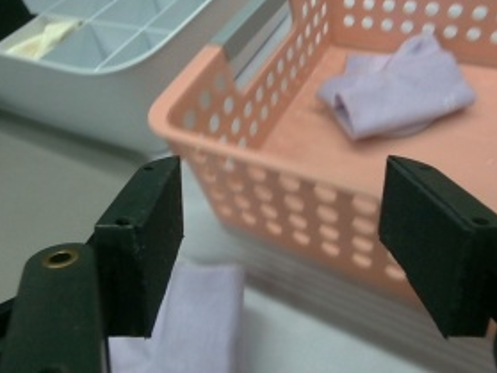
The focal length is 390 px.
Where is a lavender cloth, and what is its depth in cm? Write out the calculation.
Location: (394, 91)
Edge pixels: (336, 117), (453, 59)
Apparent span = sqrt((453 - 336)^2 + (117 - 59)^2) = 131 px
Real span ≈ 8.2 cm
Depth = focal length * real span / apparent span = 390 * 8.2 / 131 = 24.4 cm
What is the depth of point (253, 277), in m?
0.204
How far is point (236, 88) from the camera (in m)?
0.218
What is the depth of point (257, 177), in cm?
16.1
